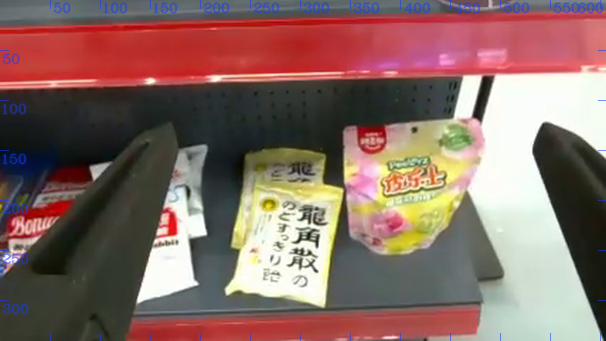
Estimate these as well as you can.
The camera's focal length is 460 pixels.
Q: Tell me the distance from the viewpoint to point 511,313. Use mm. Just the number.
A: 1135
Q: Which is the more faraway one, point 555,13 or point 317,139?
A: point 317,139
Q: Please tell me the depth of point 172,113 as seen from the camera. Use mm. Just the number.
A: 748
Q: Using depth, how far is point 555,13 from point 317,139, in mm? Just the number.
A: 517
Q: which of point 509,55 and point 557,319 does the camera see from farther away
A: point 557,319
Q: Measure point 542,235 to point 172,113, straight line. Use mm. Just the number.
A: 1057
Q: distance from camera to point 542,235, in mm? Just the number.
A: 1275
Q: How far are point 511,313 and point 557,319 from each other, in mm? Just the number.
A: 108
